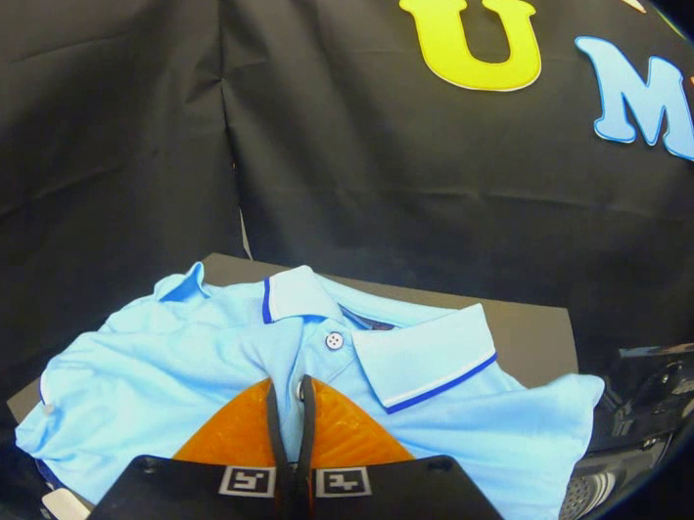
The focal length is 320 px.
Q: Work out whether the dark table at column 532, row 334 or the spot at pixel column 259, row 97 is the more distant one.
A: the spot at pixel column 259, row 97
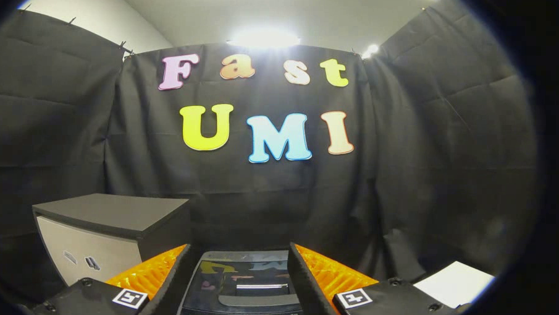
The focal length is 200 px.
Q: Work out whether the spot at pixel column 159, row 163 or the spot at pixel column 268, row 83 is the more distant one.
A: the spot at pixel column 268, row 83
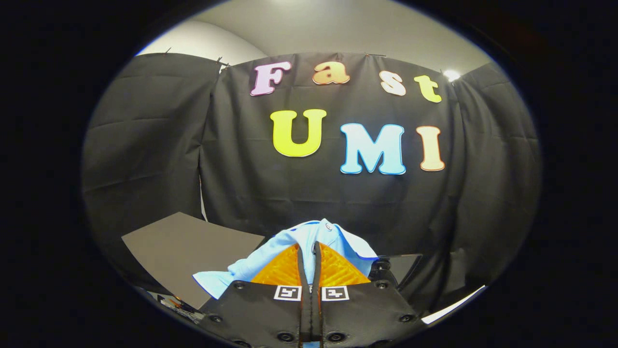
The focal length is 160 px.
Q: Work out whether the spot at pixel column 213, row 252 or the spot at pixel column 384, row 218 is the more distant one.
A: the spot at pixel column 384, row 218
